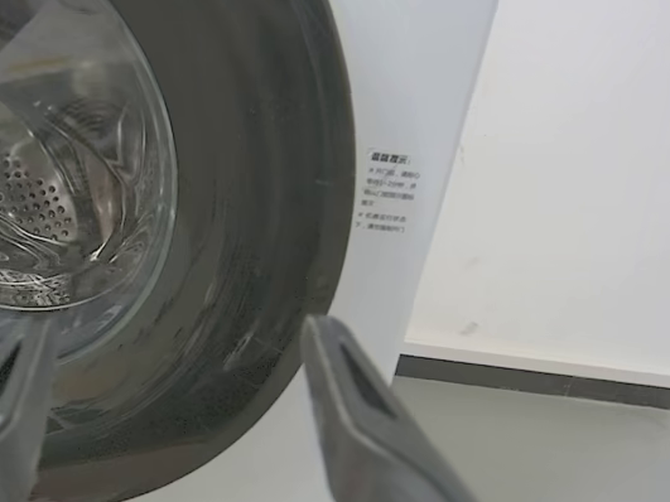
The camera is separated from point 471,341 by 112.4 cm.
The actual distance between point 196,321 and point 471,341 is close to 80.7 cm.
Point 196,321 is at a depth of 38.4 cm.
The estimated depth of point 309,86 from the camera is 32.0 cm.
